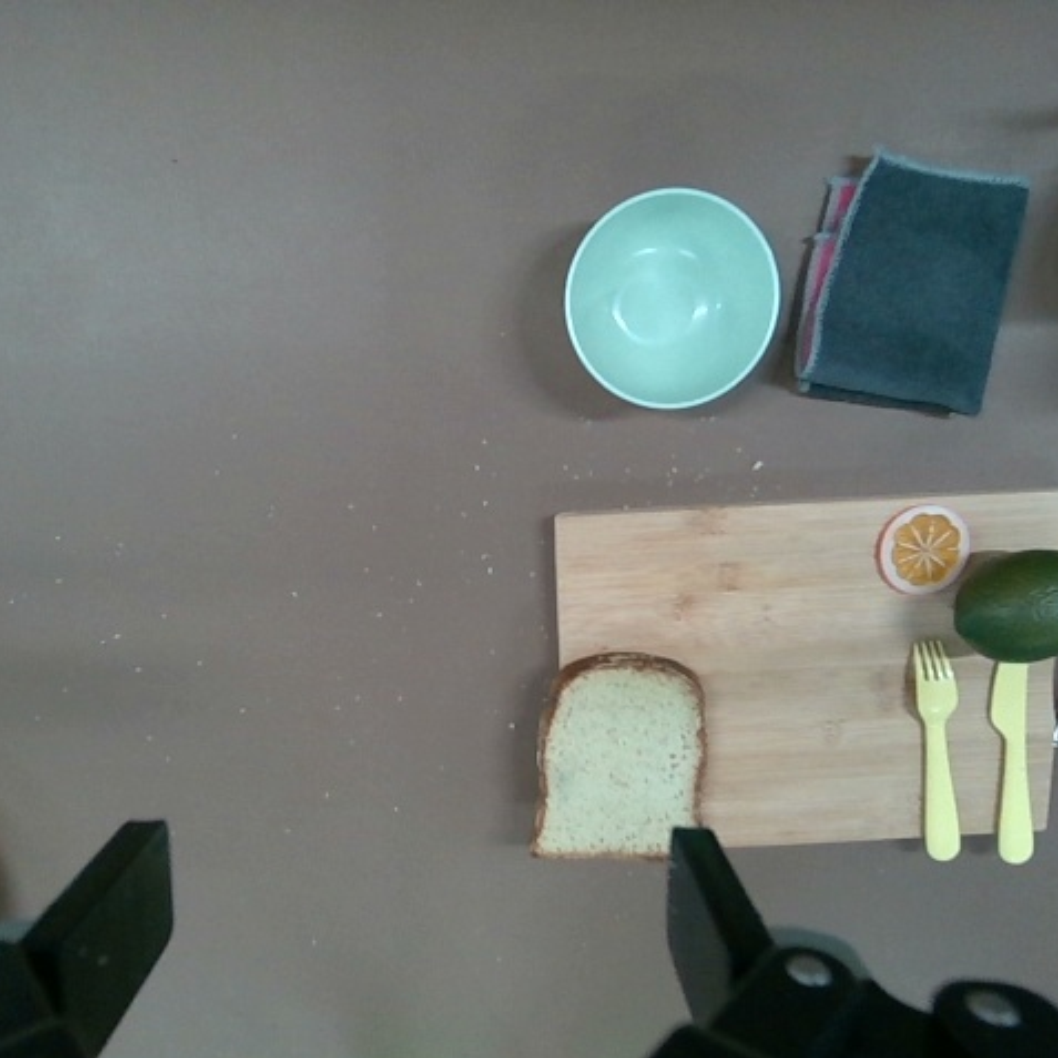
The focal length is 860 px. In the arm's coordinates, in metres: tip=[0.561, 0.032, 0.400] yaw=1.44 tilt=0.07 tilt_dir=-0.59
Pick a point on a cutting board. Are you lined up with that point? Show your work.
Cutting board: pixel (768, 597)
Going straight down, the gripper lands at: (480, 518)
Offset right in the image ≈ 0.185 m
Offset up in the image ≈ -0.052 m
Image right, in the arm's axes = (cos(yaw), sin(yaw)) = (cos(1.44), sin(1.44)) = (0.130, 0.991)
Image up, in the arm's axes = (-sin(yaw), cos(yaw)) = (-0.991, 0.130)
Move = offset right × image right + offset up × image up = 0.185 × (0.130, 0.991) + (-0.052) × (-0.991, 0.130) = (0.076, 0.177) m
Goal = tip + move = (0.561, 0.032) + (0.076, 0.177) = (0.637, 0.209) m
Distance to move = √(0.076² + 0.177²) = 0.193 m
Lined up (within 0.02 m)? 0.193 ≥ 0.02, so no
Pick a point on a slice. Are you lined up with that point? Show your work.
Slice: pixel (624, 719)
Going straight down, the gripper lands at: (480, 518)
Offset right in the image ≈ 0.092 m
Offset up in the image ≈ -0.128 m
Image right, in the arm's axes = (cos(yaw), sin(yaw)) = (cos(1.44), sin(1.44)) = (0.130, 0.991)
Image up, in the arm's axes = (-sin(yaw), cos(yaw)) = (-0.991, 0.130)
Move = offset right × image right + offset up × image up = 0.092 × (0.130, 0.991) + (-0.128) × (-0.991, 0.130) = (0.139, 0.075) m
Goal = tip + move = (0.561, 0.032) + (0.139, 0.075) = (0.700, 0.107) m
Distance to move = √(0.139² + 0.075²) = 0.158 m
Lined up (within 0.02 m)? 0.158 ≥ 0.02, so no
